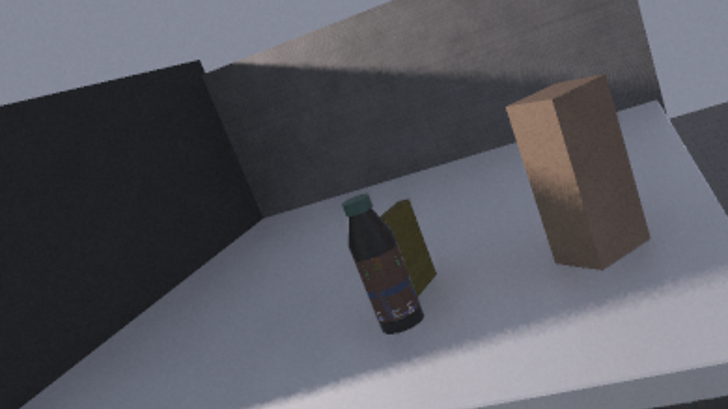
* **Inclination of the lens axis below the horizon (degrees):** 12
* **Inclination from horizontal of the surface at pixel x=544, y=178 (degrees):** 90
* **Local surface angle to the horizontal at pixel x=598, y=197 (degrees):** 90
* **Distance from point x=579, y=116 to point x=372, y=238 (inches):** 9.4
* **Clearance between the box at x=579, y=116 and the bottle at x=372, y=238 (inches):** 6.1
